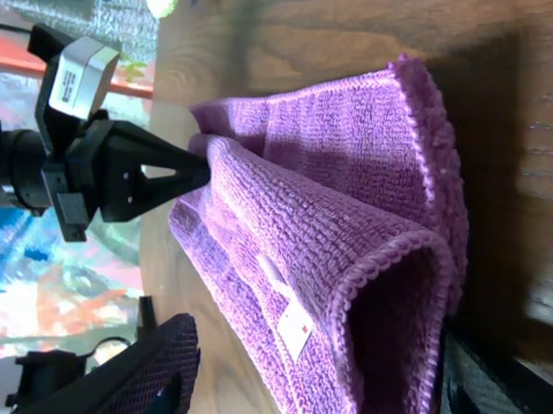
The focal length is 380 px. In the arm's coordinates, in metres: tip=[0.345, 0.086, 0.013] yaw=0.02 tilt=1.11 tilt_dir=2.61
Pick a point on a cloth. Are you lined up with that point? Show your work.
Cloth: at (328, 202)
Spot straight below the gripper: (402, 327)
Offset right in the picture ≈ -0.008 m
Offset up in the picture ≈ 0.036 m
Picture right, in the arm's axes = (cos(yaw), sin(yaw)) = (cos(0.02), sin(0.02)) = (1.000, 0.020)
Picture up, in the arm's axes = (-sin(yaw), cos(yaw)) = (-0.020, 1.000)
Move = offset right × picture right + offset up × picture up = -0.008 × (1.000, 0.020) + 0.036 × (-0.020, 1.000) = (-0.009, 0.036) m
New position = tip + move = (0.345, 0.086) + (-0.009, 0.036) = (0.336, 0.122) m
Distance to move = √((-0.009)² + 0.036²) = 0.037 m
Lined up (within 0.02 m)? 0.037 ≥ 0.02, so no
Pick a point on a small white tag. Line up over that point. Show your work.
Small white tag: at (295, 322)
Spot straight below the gripper: (402, 327)
Offset right in the picture ≈ -0.032 m
Offset up in the picture ≈ -0.003 m
Picture right, in the arm's axes = (cos(yaw), sin(yaw)) = (cos(0.02), sin(0.02)) = (1.000, 0.020)
Picture up, in the arm's axes = (-sin(yaw), cos(yaw)) = (-0.020, 1.000)
Move = offset right × picture right + offset up × picture up = -0.032 × (1.000, 0.020) + (-0.003) × (-0.020, 1.000) = (-0.032, -0.004) m
New position = tip + move = (0.345, 0.086) + (-0.032, -0.004) = (0.313, 0.082) m
Distance to move = √((-0.032)² + (-0.004)²) = 0.032 m
Lined up to begin with (within 0.02 m)? 0.032 ≥ 0.02, so no
